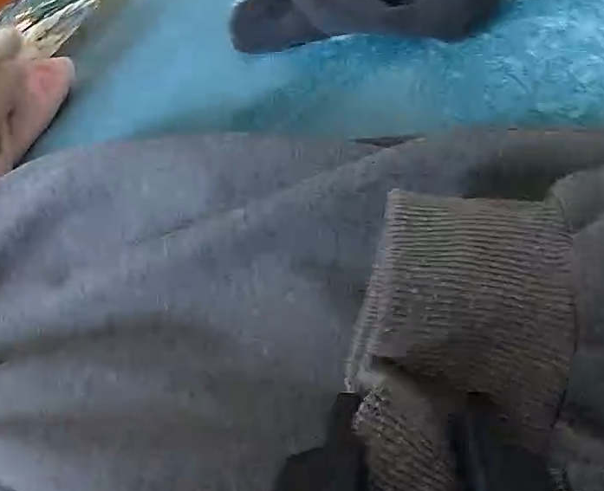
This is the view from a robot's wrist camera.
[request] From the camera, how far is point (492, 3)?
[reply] 25.7 centimeters
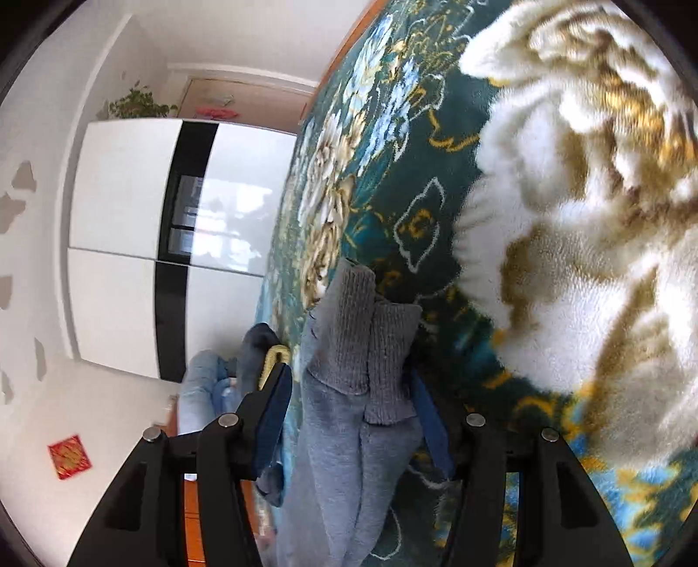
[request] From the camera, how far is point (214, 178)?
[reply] 151.0 centimeters
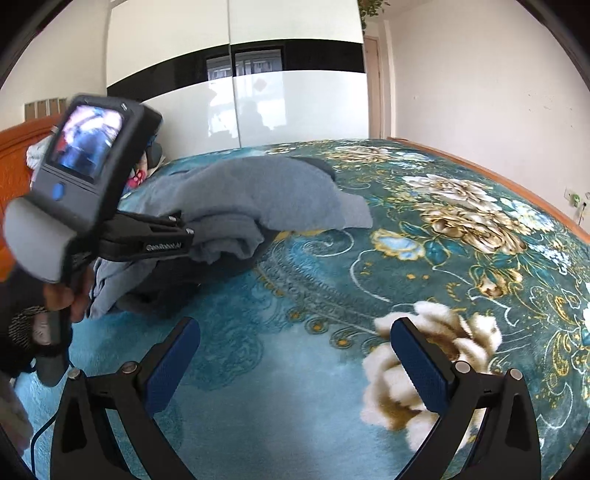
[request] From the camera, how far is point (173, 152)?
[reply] 138.0 centimeters
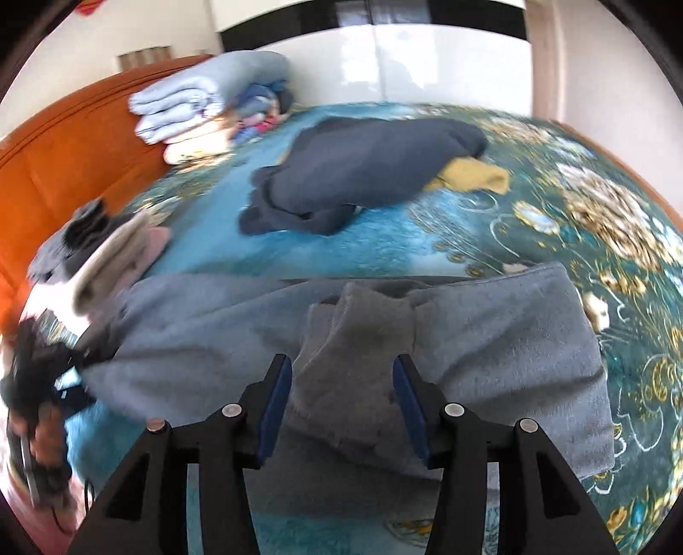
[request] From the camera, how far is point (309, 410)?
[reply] 13.5 centimeters
